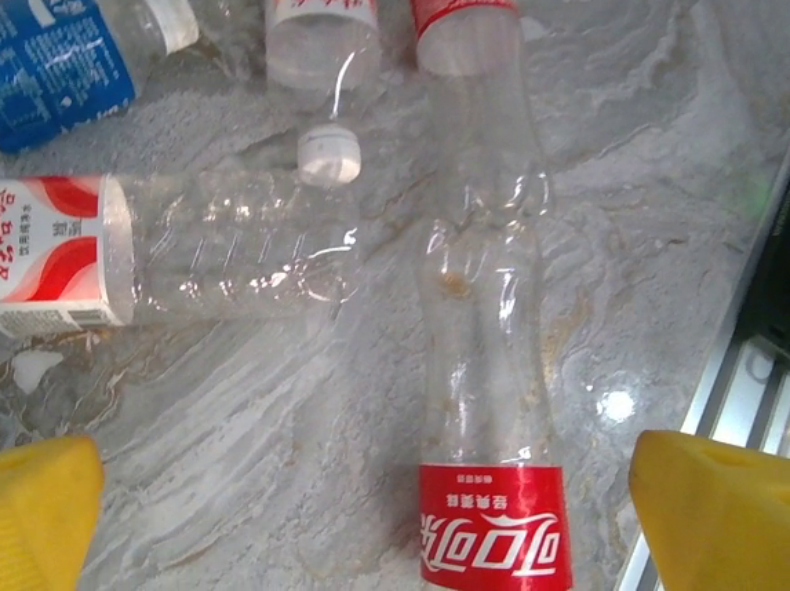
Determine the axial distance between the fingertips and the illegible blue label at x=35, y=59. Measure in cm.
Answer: approx. 18.1 centimetres
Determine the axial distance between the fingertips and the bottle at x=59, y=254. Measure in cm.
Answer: approx. 11.8 centimetres
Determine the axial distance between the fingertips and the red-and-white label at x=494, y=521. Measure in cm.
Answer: approx. 7.6 centimetres
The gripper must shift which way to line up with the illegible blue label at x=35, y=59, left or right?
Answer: left
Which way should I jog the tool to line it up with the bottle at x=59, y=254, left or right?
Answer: left
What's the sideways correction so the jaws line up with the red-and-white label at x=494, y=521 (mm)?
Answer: 51 millimetres right
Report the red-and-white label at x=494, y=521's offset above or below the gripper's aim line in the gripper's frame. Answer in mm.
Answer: 108 millimetres down
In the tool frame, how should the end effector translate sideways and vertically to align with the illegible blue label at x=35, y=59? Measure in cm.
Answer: 14.5 centimetres left, 5.0 centimetres up
